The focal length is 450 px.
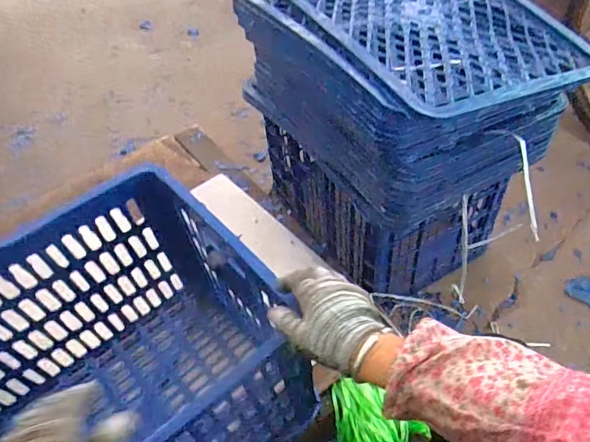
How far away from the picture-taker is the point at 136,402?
0.736m

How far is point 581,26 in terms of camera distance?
50.98 inches

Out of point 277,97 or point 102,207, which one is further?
point 277,97

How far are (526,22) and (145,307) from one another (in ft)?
2.762

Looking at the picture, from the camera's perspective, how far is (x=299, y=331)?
402 mm

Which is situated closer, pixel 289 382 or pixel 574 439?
pixel 574 439

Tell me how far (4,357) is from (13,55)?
1.791 metres

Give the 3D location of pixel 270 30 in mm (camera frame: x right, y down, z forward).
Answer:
(-36, -318, 802)

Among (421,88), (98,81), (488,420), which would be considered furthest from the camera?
(98,81)

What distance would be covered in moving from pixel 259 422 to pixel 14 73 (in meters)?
1.880

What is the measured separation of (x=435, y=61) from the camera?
66.0cm

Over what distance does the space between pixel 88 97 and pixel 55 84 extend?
211 millimetres

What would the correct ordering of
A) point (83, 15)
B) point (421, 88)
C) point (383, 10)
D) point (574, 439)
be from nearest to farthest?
1. point (574, 439)
2. point (421, 88)
3. point (383, 10)
4. point (83, 15)

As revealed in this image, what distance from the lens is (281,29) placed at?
757 millimetres

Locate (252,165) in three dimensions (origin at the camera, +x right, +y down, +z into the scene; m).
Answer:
(-0.117, -0.156, 1.347)

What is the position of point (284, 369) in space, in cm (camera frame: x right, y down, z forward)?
(-1.6, 24.2, 70.4)

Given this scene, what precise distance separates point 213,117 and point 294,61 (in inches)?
30.55

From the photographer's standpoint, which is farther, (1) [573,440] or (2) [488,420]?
(2) [488,420]

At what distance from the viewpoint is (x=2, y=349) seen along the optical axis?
0.684m

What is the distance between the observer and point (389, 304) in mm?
964

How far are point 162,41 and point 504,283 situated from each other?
1.665 meters

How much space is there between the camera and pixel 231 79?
1.667 m

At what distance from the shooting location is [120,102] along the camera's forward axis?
1.632 meters
